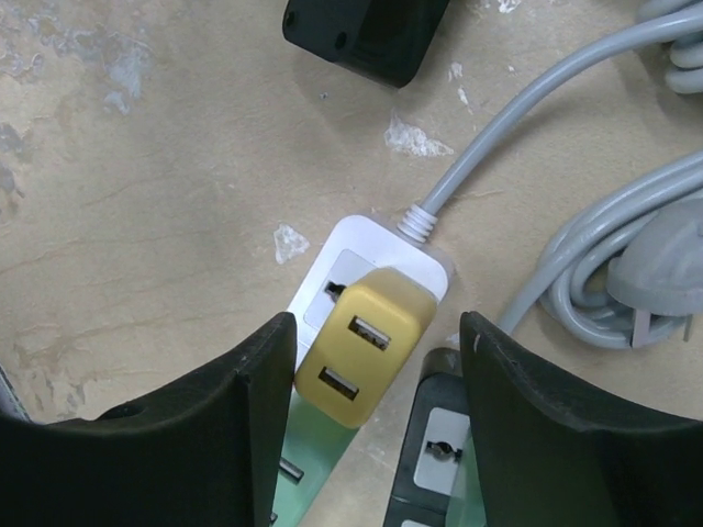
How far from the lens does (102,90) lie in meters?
0.233

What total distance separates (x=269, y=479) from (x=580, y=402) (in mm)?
75

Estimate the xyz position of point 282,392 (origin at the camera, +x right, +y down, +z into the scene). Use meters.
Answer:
(-0.018, 0.034, 0.127)

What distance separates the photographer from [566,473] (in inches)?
2.36

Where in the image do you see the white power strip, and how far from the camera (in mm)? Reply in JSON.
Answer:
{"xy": [375, 245], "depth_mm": 176}

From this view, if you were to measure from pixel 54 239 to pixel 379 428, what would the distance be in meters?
0.187

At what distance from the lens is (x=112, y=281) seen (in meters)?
0.244

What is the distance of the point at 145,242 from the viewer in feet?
0.775

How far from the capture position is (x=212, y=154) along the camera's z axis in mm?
223

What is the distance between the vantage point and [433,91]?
0.195 metres

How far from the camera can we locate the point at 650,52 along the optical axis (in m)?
0.174

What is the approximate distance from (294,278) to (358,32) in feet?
0.356

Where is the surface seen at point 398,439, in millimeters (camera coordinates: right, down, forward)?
(22, 81, 216)

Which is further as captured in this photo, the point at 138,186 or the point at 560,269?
the point at 138,186

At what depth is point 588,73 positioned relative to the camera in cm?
18.0

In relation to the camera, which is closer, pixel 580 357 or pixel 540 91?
pixel 540 91

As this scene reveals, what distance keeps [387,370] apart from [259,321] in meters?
0.106

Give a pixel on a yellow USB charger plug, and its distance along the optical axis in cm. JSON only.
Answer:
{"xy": [361, 346], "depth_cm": 13.5}

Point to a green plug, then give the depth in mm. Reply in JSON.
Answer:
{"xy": [321, 440], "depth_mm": 152}

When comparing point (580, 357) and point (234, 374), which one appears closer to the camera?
point (234, 374)

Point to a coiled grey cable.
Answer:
(700, 165)
